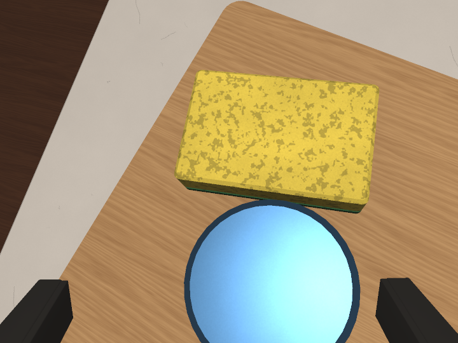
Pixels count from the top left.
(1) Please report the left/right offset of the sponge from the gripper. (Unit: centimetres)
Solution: 3.0 to the right
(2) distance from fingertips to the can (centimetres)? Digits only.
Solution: 8.8
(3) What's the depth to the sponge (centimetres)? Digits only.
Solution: 23.0
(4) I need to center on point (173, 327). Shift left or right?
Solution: left
